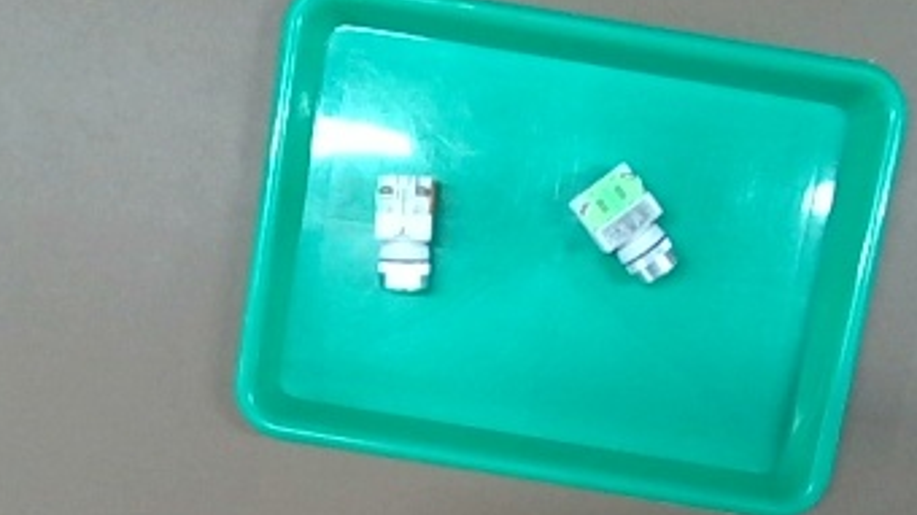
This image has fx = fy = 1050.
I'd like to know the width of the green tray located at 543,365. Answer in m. 0.336
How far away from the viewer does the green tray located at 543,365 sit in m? 0.606
